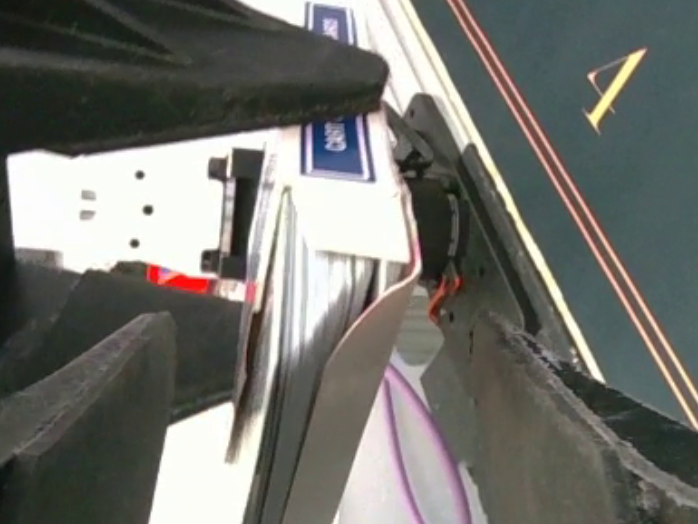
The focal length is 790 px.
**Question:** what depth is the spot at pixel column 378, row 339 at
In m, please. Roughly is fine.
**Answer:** 0.11 meters

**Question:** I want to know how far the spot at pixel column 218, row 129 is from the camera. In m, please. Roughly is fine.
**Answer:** 0.13 meters

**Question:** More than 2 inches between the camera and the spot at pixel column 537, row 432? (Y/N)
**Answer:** Y

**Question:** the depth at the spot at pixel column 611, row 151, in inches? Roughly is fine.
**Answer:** 14 inches

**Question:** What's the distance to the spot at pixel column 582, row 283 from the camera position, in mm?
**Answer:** 377 millimeters

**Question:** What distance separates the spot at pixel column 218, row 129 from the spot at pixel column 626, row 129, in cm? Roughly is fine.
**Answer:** 27 centimeters

